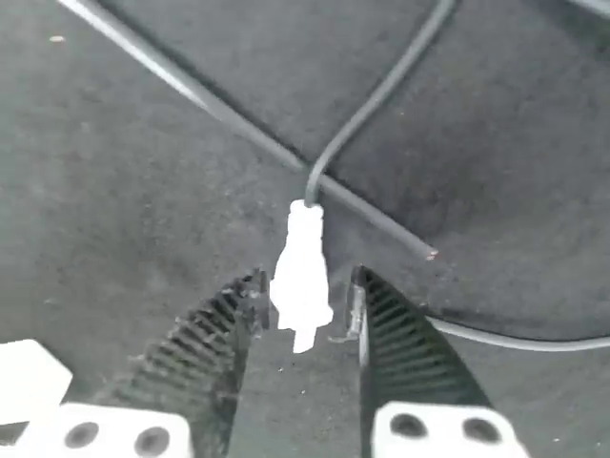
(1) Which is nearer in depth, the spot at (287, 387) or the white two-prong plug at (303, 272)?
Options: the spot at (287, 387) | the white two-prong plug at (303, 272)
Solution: the white two-prong plug at (303, 272)
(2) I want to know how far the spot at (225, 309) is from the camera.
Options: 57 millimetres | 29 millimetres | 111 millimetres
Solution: 111 millimetres
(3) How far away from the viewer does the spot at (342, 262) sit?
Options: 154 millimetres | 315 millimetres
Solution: 154 millimetres
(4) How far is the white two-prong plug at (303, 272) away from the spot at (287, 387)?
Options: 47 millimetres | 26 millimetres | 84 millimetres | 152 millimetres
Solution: 84 millimetres
